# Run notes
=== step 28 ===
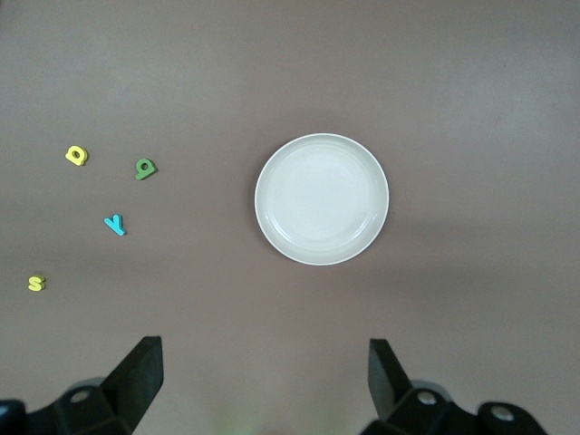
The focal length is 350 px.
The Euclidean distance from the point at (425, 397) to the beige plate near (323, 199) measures four hundred forty-three millimetres.
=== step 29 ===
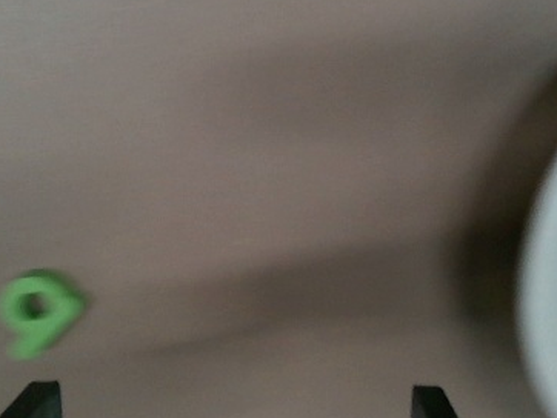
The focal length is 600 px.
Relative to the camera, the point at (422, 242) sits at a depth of two hundred twenty millimetres.
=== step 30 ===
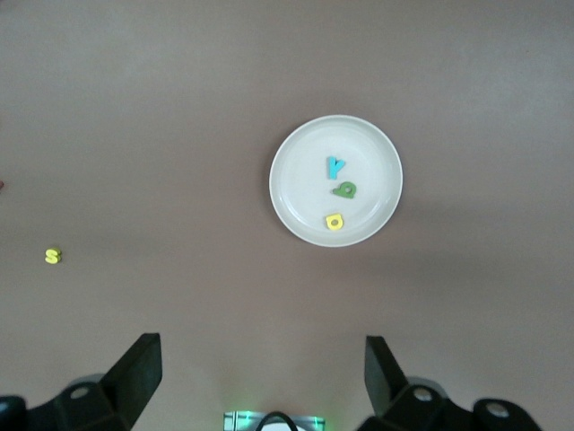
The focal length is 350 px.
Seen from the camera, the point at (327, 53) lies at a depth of four hundred eighty-nine millimetres.
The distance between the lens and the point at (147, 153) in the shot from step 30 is five hundred twenty-eight millimetres.
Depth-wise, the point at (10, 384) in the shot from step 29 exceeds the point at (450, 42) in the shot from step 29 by thirty-six millimetres.
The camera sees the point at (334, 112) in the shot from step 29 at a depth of two hundred four millimetres.
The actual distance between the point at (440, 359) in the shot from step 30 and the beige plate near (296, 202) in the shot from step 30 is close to three hundred ninety-seven millimetres.
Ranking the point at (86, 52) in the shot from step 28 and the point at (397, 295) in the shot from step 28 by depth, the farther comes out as the point at (397, 295) in the shot from step 28.
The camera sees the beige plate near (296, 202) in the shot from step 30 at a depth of five hundred forty-three millimetres.
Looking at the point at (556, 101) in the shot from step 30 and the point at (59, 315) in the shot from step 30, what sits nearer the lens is the point at (556, 101) in the shot from step 30.
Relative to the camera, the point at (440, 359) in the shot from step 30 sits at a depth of six hundred twenty-eight millimetres.
